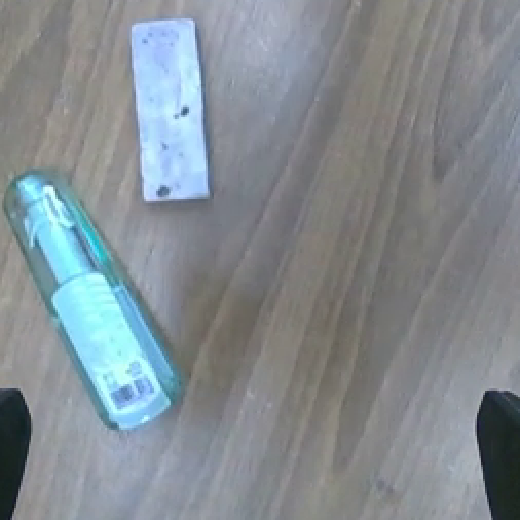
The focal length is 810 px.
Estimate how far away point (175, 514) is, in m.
0.27
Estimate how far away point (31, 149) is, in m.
0.26
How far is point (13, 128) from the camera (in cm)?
25.8
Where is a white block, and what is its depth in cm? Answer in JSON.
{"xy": [167, 70], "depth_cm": 24.4}
